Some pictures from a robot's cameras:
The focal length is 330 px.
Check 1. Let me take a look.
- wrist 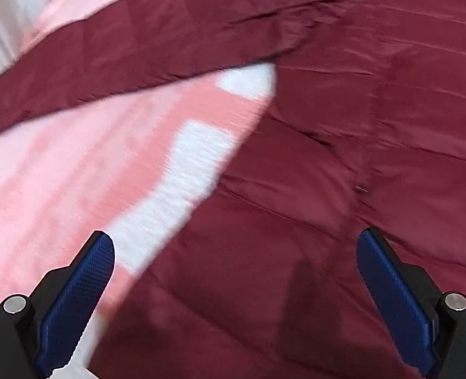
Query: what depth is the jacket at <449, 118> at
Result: From the lens, the jacket at <449, 118> is about 17.4 centimetres away.
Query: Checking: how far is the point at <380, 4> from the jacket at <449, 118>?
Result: distance from the point at <380, 4> to the jacket at <449, 118> is roughly 15.0 centimetres
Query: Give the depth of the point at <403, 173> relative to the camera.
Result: Relative to the camera, the point at <403, 173> sits at a depth of 16.2 centimetres.
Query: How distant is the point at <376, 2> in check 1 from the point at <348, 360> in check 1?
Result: Between the point at <348, 360> in check 1 and the point at <376, 2> in check 1, the distance is 29.5 centimetres.
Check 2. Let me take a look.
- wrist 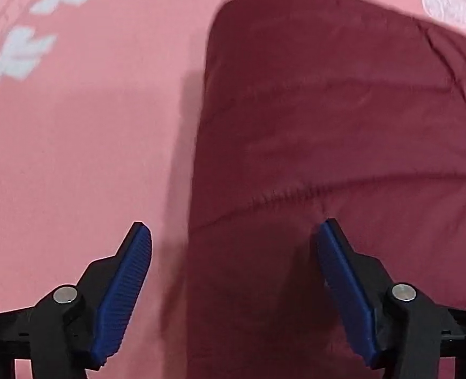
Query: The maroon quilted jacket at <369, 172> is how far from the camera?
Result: The image puts the maroon quilted jacket at <369, 172> at a depth of 13.1 centimetres.
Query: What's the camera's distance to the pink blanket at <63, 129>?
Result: The depth of the pink blanket at <63, 129> is 26.3 centimetres.
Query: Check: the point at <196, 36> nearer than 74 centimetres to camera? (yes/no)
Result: yes
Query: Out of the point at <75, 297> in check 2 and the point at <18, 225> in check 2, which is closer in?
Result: In the comparison between the point at <75, 297> in check 2 and the point at <18, 225> in check 2, the closer to the camera is the point at <75, 297> in check 2.
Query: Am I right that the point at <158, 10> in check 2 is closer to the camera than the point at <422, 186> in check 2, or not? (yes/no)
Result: no
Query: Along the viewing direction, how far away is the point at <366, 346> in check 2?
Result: Looking through the camera, the point at <366, 346> in check 2 is about 6.6 centimetres away.
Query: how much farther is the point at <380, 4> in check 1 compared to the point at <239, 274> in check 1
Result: Measured from the camera, the point at <380, 4> in check 1 sits behind the point at <239, 274> in check 1 by 10.2 centimetres.
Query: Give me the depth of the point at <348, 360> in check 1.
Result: The point at <348, 360> in check 1 lies at roughly 11.6 centimetres from the camera.
